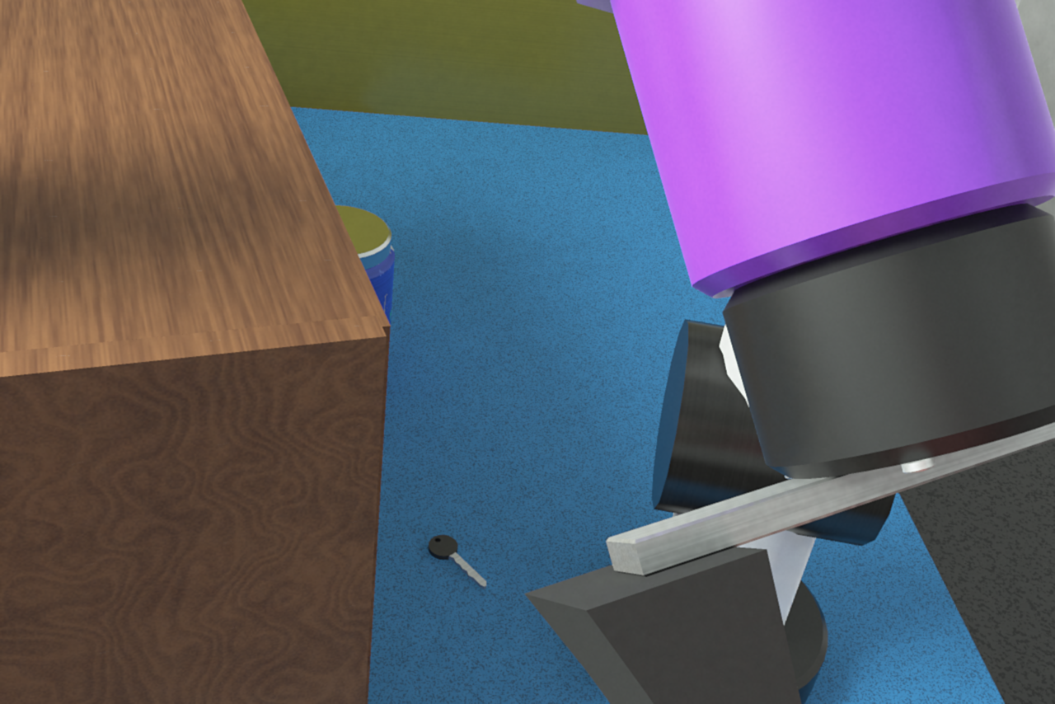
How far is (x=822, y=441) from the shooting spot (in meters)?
0.183

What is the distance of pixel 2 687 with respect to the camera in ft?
1.503

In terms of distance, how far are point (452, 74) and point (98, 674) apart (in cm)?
92.8

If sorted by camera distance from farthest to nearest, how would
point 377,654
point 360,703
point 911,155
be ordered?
point 377,654 → point 360,703 → point 911,155

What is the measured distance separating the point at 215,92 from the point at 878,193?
47.7cm

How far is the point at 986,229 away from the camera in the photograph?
17.5 cm

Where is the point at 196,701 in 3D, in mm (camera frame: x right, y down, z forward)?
(-147, 155, 503)

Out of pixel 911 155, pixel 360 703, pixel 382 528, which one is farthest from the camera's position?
pixel 382 528

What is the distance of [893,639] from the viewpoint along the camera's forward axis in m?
0.731

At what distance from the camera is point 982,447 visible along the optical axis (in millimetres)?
196

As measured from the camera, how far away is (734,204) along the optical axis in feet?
0.602

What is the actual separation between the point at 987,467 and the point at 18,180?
2102 millimetres

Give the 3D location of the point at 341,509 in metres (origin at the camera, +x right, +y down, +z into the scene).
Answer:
(-0.076, 0.064, 0.466)

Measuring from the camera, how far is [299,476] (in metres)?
0.448

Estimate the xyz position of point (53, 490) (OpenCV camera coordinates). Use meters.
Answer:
(-0.172, 0.050, 0.411)

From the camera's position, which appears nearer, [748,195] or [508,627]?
[748,195]

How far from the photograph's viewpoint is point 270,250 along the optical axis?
464 mm

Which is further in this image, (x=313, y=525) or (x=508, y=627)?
(x=508, y=627)

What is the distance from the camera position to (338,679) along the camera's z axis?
528 millimetres

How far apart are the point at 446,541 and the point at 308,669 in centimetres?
23.9

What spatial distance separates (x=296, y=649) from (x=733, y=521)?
36.7 centimetres

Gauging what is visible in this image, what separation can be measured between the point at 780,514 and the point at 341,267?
30.6cm

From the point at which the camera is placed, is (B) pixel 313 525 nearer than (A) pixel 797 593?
Yes
